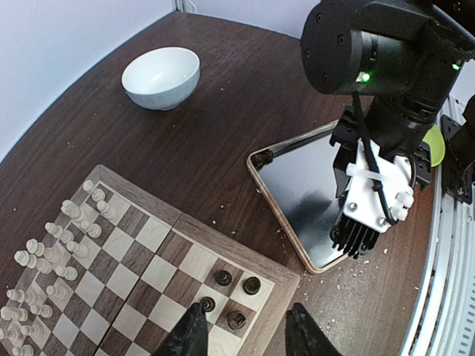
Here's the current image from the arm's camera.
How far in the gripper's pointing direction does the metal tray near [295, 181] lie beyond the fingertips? 22.6 cm ahead.
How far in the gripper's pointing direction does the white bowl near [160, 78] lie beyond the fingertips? 34.6 cm ahead.
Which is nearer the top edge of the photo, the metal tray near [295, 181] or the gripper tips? The metal tray near [295, 181] is nearer the top of the photo than the gripper tips.
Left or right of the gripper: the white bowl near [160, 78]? Left.
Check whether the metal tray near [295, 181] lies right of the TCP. yes
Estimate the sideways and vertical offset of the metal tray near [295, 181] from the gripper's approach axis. Move 6.2 cm right and 3.8 cm down.
